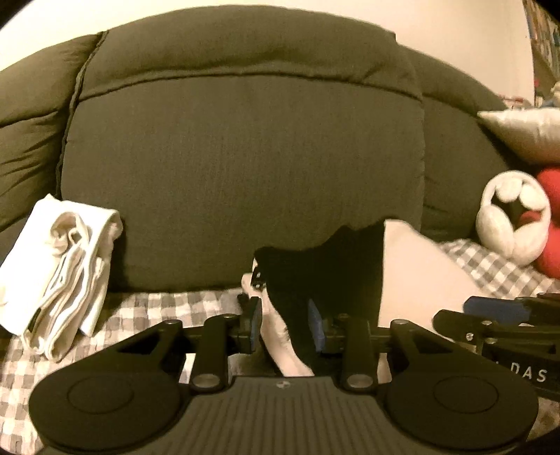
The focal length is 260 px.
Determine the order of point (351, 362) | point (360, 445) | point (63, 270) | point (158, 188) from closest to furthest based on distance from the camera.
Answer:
point (360, 445)
point (351, 362)
point (63, 270)
point (158, 188)

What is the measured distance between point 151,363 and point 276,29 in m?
0.41

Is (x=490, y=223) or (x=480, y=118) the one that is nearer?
(x=490, y=223)

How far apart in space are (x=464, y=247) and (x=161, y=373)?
1.469 feet

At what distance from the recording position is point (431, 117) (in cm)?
37.8

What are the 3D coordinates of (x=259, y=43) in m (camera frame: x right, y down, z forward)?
(-0.031, -0.279, 0.284)

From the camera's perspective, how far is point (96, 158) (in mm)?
243

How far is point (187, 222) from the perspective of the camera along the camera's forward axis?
26.2 cm

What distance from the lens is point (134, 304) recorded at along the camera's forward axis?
0.817 ft

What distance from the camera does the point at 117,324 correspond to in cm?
21.7

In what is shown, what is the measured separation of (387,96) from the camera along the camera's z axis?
320mm

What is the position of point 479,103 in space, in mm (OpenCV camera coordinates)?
(444, -316, 396)

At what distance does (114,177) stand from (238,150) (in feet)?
0.48

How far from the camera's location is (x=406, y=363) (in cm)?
6.6

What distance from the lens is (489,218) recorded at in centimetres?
32.8

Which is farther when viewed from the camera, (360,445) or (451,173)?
(451,173)

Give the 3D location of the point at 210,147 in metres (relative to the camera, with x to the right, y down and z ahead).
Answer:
(-0.078, -0.105, 0.263)

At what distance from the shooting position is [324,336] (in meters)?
0.10

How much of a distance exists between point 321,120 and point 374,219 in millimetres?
140

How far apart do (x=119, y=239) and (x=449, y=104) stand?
603 millimetres

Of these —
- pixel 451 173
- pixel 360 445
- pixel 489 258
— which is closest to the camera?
pixel 360 445

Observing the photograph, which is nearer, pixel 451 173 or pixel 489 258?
pixel 489 258

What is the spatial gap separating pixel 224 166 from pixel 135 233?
122 millimetres
